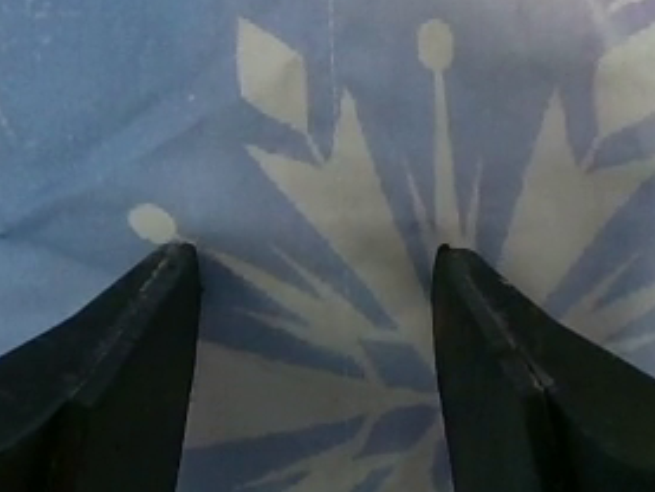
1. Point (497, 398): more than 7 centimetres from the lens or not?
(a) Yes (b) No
a
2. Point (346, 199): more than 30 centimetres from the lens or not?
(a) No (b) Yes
a
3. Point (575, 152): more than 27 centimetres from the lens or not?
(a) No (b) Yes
a
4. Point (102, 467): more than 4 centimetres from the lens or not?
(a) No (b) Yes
b
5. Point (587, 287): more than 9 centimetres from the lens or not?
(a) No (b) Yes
b
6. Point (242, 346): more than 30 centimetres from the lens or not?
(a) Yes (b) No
b
